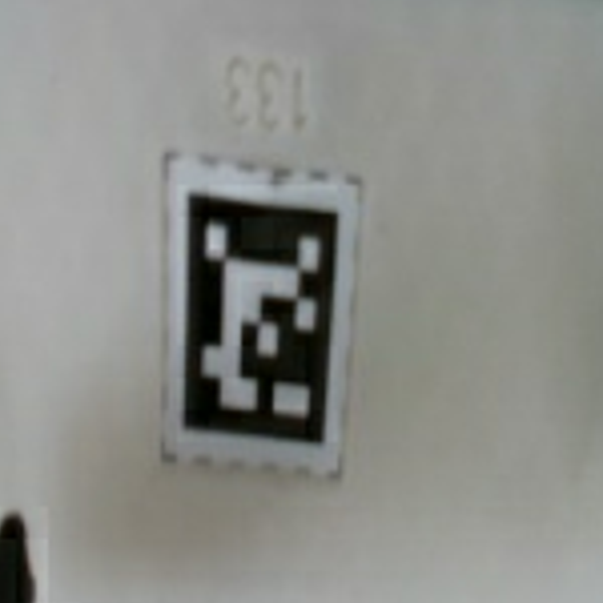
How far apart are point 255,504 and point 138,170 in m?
0.031

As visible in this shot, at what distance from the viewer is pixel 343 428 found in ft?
0.289

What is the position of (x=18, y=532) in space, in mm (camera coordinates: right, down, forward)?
(-36, 16, 83)

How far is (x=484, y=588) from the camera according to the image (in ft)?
0.313

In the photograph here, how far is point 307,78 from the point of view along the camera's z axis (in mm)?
77

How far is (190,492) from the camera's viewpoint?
0.088m

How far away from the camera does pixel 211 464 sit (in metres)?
0.088

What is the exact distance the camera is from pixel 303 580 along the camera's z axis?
0.304 ft

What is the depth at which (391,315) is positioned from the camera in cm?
8.5

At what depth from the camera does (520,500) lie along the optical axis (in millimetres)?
93

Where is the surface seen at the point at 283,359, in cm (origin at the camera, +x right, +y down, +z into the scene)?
(-0.2, 0.4, 8.5)

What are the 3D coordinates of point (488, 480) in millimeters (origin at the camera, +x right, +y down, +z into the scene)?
(27, 14, 92)

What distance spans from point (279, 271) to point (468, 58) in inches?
1.11

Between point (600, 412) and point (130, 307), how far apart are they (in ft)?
0.215

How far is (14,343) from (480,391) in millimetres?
62

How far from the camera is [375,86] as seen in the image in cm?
7.8

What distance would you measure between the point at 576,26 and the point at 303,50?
34 millimetres
